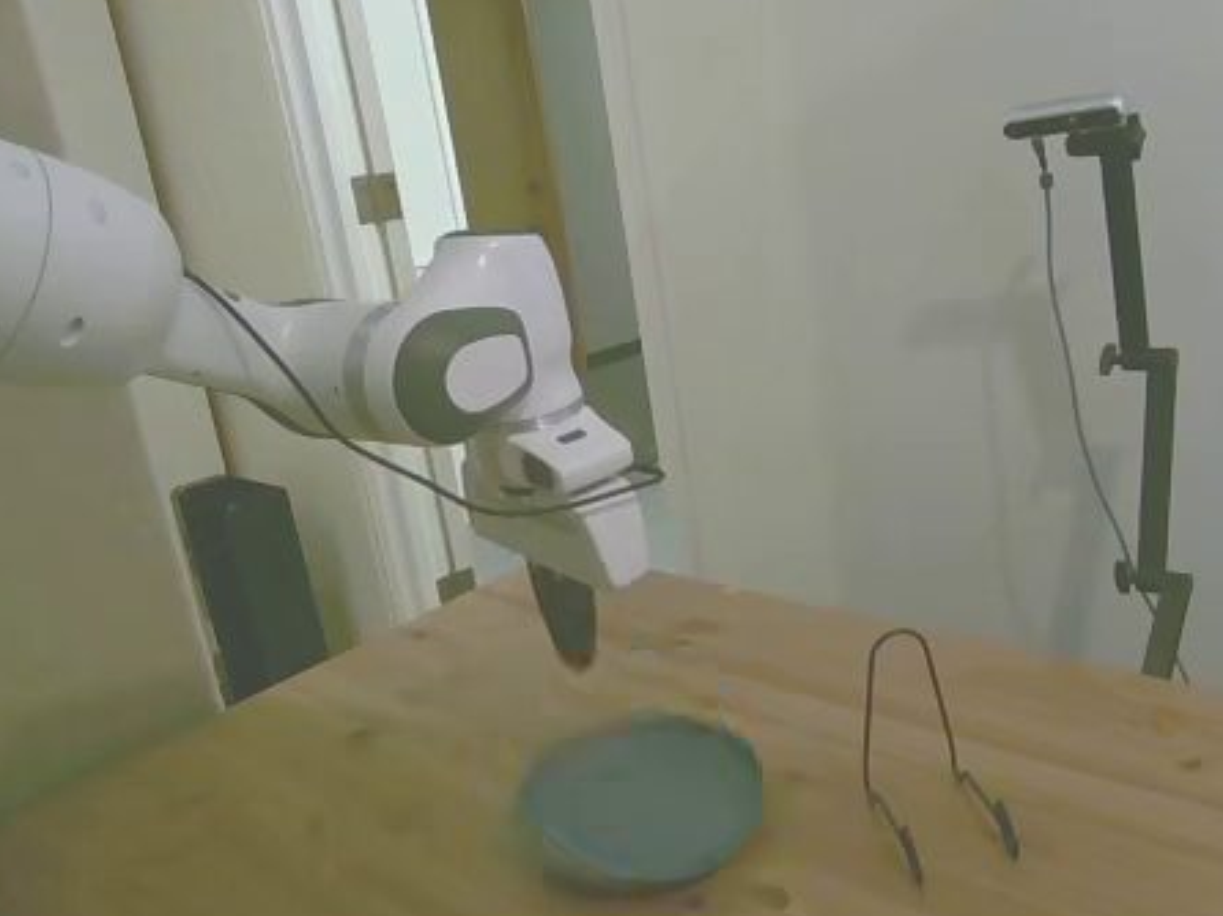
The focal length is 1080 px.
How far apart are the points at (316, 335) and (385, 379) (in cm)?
7.9
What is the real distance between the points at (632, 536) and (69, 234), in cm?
39.4
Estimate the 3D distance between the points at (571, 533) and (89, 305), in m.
0.361
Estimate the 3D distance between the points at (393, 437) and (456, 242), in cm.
13.8
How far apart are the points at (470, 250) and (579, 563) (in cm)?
23.2
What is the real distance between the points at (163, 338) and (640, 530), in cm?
33.7
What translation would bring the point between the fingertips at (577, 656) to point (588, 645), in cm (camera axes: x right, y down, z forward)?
1.0, -1.1, -0.9
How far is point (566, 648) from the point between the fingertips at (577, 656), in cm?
1.9
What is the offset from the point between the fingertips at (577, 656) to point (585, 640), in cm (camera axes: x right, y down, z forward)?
0.8, -1.6, -1.3
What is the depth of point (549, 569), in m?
0.826
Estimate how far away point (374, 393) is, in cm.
66.5
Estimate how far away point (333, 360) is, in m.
0.685
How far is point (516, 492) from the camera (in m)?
0.787
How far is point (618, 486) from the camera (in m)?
0.754
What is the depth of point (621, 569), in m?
0.750
